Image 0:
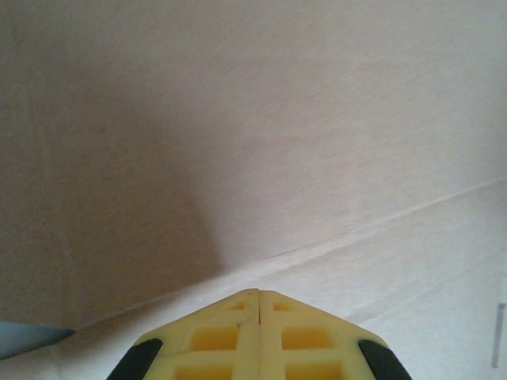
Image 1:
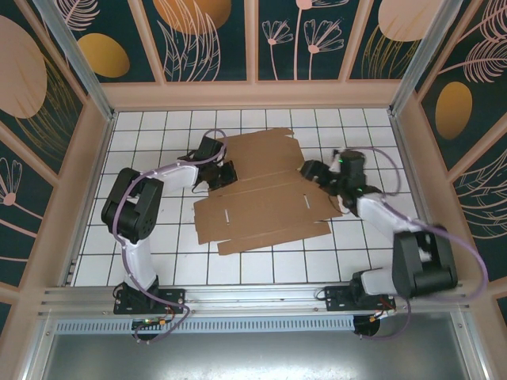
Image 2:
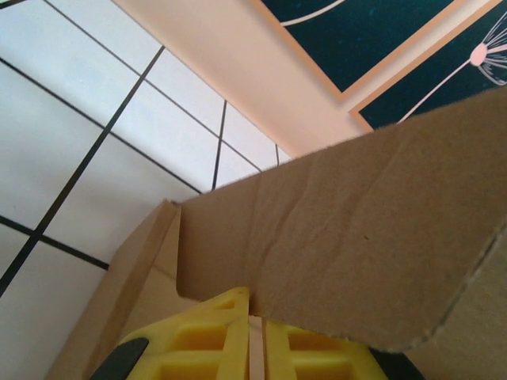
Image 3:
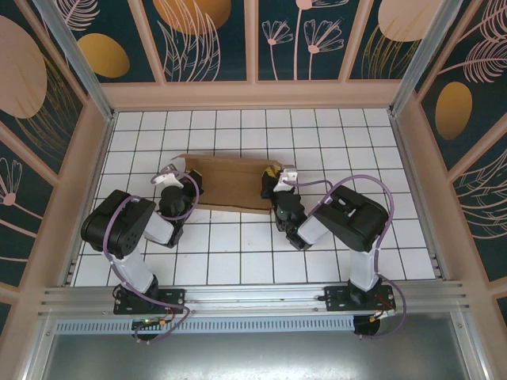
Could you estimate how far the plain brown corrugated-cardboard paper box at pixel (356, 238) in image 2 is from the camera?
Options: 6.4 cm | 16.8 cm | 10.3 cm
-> 6.4 cm
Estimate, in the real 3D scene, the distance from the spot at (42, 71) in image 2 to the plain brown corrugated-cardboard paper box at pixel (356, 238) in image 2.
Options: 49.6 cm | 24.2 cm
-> 24.2 cm
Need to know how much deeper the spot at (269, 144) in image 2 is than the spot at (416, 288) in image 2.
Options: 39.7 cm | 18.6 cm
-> 39.7 cm
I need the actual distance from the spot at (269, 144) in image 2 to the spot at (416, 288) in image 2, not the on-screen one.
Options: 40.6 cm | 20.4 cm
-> 40.6 cm
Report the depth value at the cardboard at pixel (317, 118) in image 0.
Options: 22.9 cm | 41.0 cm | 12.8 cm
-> 12.8 cm
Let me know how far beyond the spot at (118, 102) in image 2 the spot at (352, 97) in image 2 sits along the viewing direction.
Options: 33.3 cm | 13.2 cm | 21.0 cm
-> 21.0 cm
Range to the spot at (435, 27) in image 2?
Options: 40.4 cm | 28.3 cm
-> 40.4 cm
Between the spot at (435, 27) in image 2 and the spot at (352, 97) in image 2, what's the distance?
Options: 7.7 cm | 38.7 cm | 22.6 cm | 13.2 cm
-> 13.2 cm
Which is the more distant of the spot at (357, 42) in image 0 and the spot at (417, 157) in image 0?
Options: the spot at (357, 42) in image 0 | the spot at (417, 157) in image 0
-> the spot at (417, 157) in image 0
